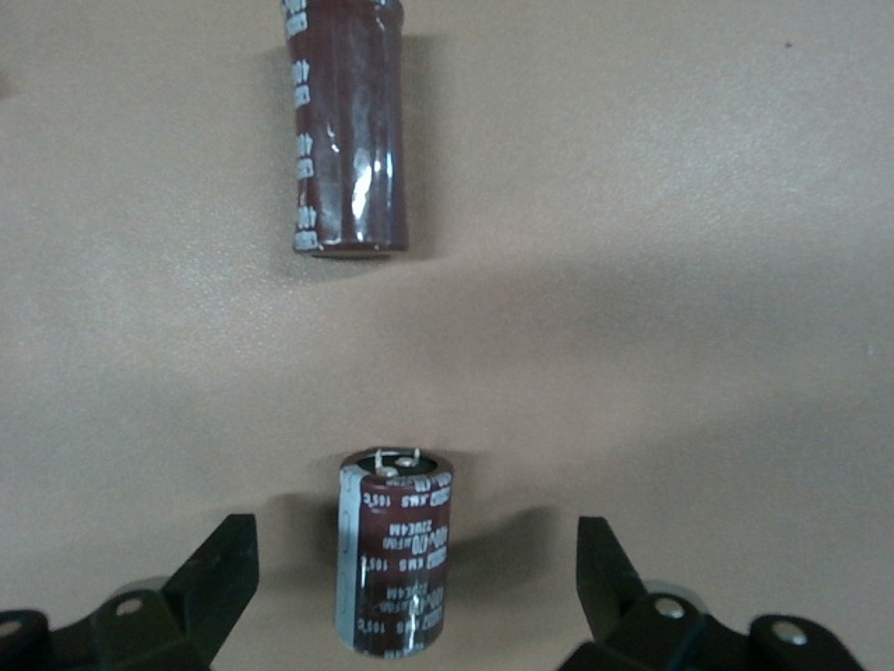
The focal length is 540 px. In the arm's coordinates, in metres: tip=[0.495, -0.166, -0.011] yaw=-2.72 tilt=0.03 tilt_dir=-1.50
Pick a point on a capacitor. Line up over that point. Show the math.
Capacitor: pixel (396, 488)
Where the gripper would land: (417, 546)
Error right in the image ≈ -0.003 m
Error up in the image ≈ 0.029 m
Image right, in the arm's axes = (cos(yaw), sin(yaw)) = (cos(-2.72), sin(-2.72)) = (-0.912, -0.409)
Image up, in the arm's axes = (-sin(yaw), cos(yaw)) = (0.409, -0.912)
Move = error right × image right + error up × image up = -0.003 × (-0.912, -0.409) + 0.029 × (0.409, -0.912) = (0.015, -0.025) m
New position = tip + move = (0.495, -0.166) + (0.015, -0.025) = (0.510, -0.191) m
Distance to move = √(0.015² + (-0.025)²) = 0.029 m
Lined up already (within 0.02 m)? 0.029 ≥ 0.02, so no
